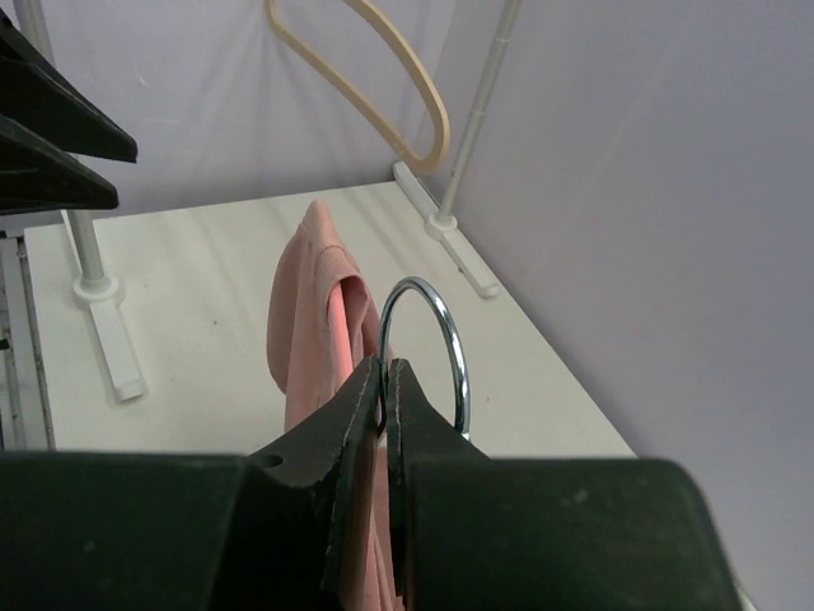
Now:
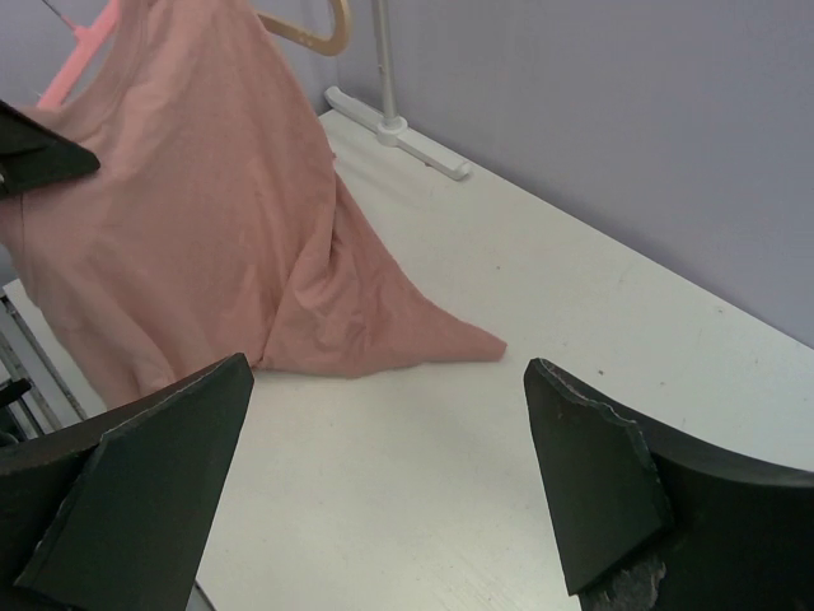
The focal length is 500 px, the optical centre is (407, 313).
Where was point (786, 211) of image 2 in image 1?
[765, 465]
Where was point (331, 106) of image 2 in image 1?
[395, 178]
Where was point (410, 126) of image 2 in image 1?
[458, 228]
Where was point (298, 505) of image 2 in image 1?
hidden
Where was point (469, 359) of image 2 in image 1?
hidden
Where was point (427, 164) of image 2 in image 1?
[460, 270]
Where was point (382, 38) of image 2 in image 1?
[465, 149]
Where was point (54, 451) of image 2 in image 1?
on the gripper
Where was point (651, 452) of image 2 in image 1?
on the gripper
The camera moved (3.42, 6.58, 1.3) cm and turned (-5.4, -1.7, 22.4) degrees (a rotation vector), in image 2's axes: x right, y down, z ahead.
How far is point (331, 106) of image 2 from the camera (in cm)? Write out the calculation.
In image 1: (395, 178)
Lens distortion: small
Corrected for the turn = (395, 178) rotated by (5.4, 1.7, -22.4) degrees = (348, 140)
Shift in y = 140 − 106 = 34 px
Pixels from centre = 140 − 313 = -173 px
Depth = (focal length × move down − pixels from centre × move ahead) / shift = (500 × 6.58 − (-173) × 1.3) / 34 = (3290 − (-224.9)) / 34 = 3514.9 / 34 = 103.4 cm
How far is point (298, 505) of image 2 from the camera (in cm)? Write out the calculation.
In image 1: hidden, so can't triangulate
Depth ≈ 52.9 cm
